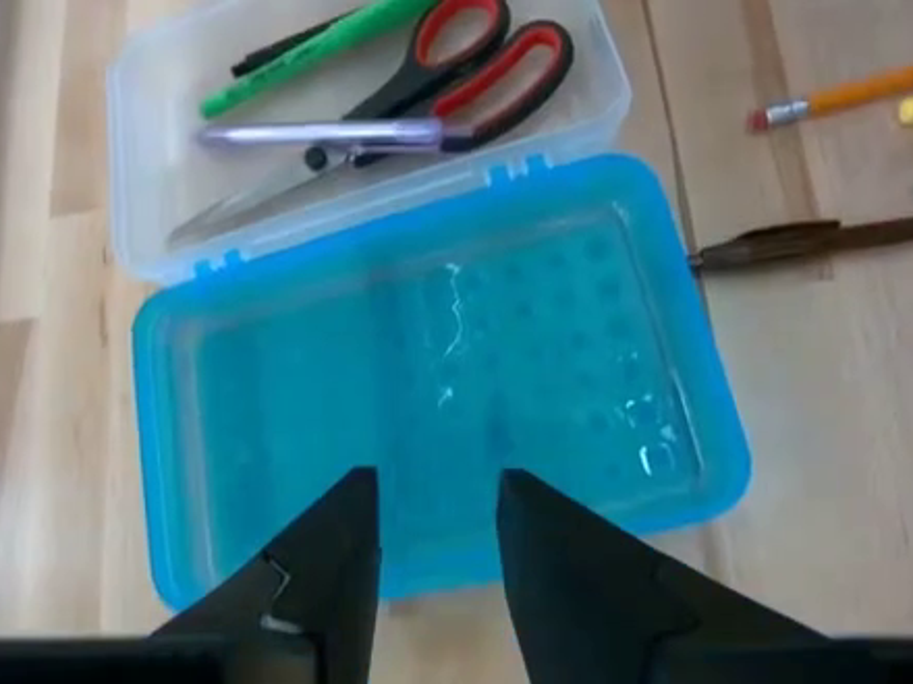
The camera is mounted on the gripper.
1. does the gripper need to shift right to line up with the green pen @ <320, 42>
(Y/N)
N
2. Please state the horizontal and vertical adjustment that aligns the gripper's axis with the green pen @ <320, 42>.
38 mm to the left, 98 mm up
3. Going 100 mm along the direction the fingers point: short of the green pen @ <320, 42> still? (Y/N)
Y
